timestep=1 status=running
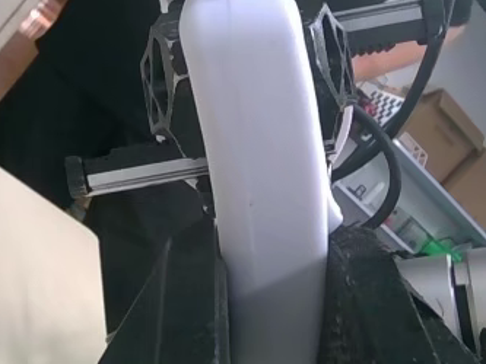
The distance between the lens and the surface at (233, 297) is 7.9cm.
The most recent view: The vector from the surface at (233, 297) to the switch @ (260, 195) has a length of 1.5cm.
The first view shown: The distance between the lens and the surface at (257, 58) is 7.5cm.
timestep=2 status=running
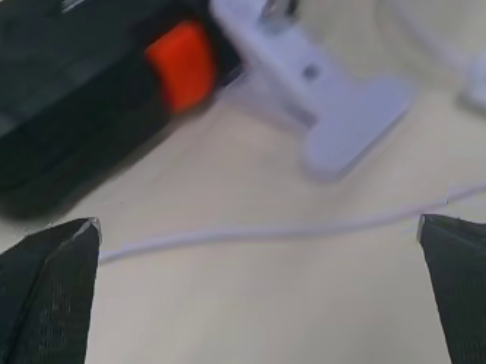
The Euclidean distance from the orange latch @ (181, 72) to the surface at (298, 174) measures 8.8cm.
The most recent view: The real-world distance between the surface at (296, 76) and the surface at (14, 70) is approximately 14.7cm.
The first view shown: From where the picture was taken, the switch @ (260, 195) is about 7.7cm away.
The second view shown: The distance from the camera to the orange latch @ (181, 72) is 31.8cm.
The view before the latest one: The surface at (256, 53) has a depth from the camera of 7.5cm.
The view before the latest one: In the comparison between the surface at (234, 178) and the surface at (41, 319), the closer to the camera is the surface at (234, 178).
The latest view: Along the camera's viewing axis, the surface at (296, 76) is 30.4cm out.
